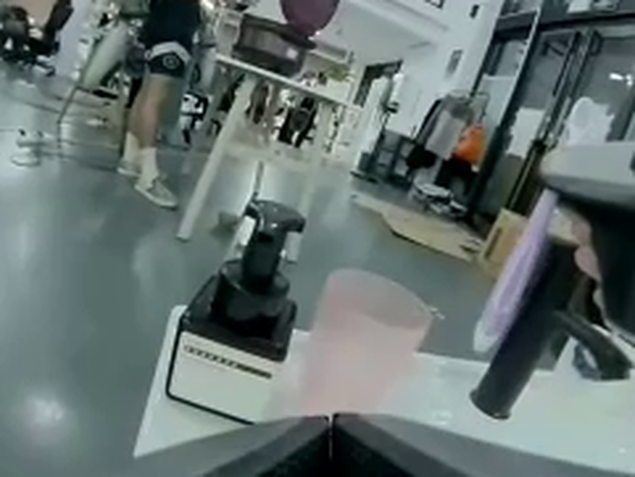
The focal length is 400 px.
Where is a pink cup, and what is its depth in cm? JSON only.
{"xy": [364, 325], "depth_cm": 24.0}
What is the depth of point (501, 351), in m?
0.346
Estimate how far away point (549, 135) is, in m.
3.555
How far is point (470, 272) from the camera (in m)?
2.661
